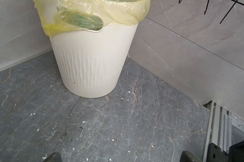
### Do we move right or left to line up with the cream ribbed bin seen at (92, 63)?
left

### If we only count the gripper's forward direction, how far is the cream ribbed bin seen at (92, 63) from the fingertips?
9.8 inches

